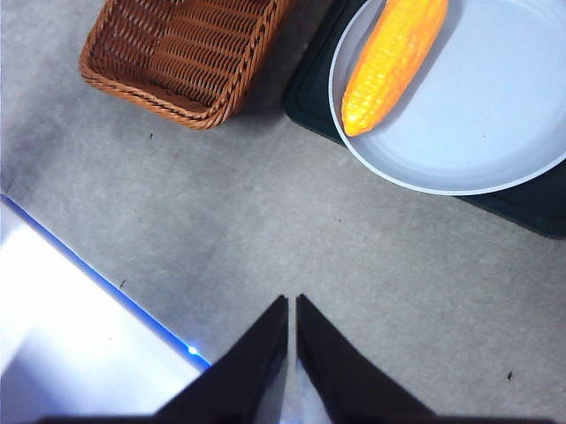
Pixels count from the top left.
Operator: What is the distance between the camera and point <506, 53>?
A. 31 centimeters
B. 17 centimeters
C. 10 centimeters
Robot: A
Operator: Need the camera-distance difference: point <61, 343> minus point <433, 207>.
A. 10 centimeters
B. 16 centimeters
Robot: A
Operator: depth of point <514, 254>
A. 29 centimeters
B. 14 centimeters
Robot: A
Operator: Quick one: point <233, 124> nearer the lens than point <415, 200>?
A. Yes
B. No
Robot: B
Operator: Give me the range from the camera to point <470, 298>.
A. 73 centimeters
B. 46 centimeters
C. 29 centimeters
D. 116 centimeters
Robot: C
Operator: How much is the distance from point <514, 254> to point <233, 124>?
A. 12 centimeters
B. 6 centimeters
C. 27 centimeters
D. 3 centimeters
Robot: C
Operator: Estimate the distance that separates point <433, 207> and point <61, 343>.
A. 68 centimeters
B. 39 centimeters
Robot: B
